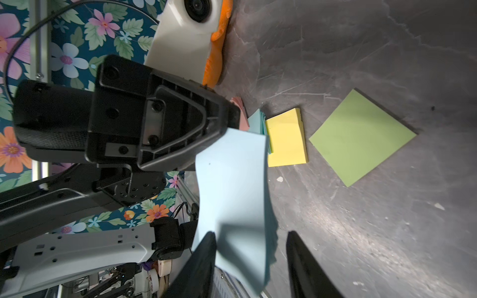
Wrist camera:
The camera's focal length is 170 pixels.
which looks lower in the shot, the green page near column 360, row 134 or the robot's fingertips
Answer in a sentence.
In the shot, the robot's fingertips appear lower than the green page near column 360, row 134.
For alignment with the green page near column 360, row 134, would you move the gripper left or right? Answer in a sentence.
To reach the green page near column 360, row 134, the hand has to go right.
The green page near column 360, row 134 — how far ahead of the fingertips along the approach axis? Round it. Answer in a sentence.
The axial distance from the jaws to the green page near column 360, row 134 is 0.11 meters.
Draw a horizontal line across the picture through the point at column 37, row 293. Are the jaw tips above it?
Yes.
